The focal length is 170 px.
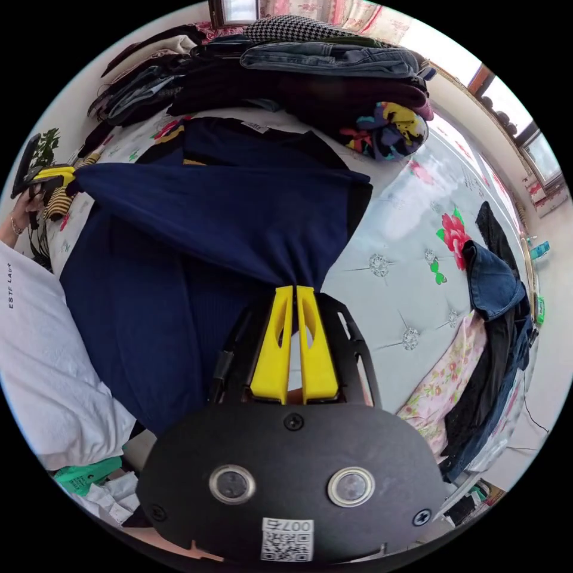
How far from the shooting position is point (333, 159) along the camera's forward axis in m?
0.213

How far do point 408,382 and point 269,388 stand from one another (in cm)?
22.9

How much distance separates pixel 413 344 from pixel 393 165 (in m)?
0.315

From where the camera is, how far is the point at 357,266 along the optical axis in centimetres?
19.4

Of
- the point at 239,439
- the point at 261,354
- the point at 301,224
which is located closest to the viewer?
the point at 239,439

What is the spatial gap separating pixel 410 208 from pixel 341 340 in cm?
27.8

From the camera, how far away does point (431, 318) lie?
18.8 cm

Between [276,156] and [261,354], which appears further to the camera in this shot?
[276,156]

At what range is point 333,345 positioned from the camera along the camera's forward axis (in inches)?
2.98

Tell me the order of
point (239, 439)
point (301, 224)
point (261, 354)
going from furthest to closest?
point (301, 224)
point (261, 354)
point (239, 439)

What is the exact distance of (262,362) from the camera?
0.231 feet

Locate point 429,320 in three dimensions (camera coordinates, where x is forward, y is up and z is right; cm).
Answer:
(18.8, -4.2, 21.0)

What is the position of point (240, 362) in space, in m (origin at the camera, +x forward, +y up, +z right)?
(0.070, -0.031, -0.020)

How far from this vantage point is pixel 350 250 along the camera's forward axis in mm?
197

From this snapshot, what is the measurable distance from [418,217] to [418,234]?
0.035 m

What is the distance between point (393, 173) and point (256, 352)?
0.352 metres

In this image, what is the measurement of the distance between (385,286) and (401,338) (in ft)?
0.237

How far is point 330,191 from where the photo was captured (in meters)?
0.193

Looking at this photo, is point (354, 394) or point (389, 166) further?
point (389, 166)

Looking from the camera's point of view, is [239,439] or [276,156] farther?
[276,156]

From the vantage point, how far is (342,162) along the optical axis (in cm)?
21.2

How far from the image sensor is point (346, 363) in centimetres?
6.7

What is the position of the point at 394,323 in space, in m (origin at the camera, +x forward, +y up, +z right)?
(0.186, -0.040, 0.140)
